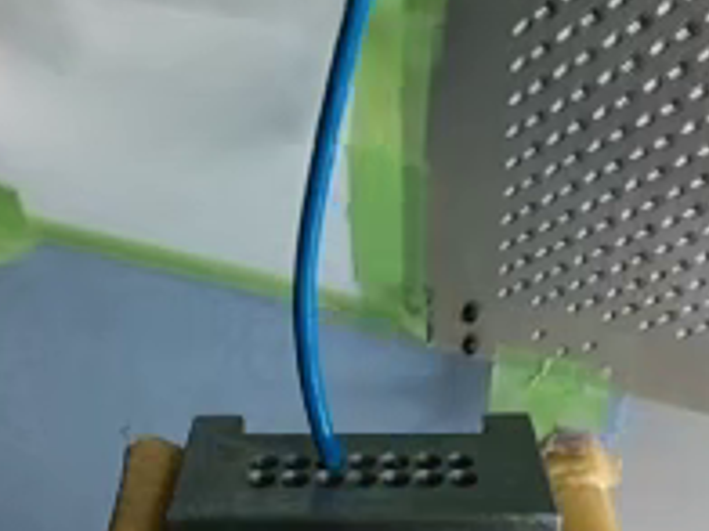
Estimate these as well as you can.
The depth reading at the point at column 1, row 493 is 95.2 centimetres.
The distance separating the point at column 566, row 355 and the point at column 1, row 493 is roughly 55.6 centimetres.
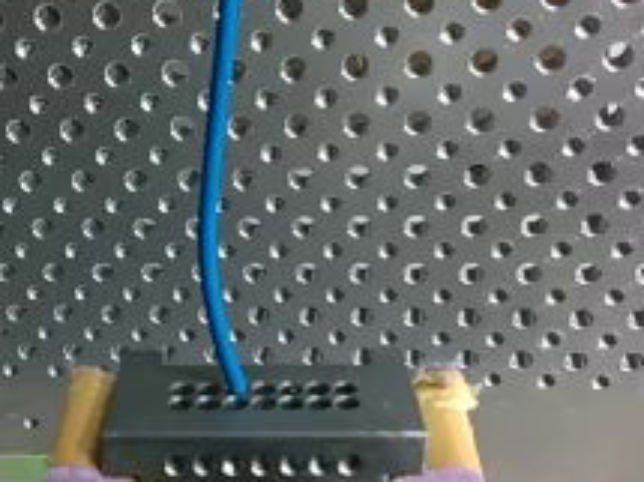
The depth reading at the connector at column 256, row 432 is 10.6 centimetres.
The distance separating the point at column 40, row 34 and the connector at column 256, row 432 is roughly 22.4 centimetres.
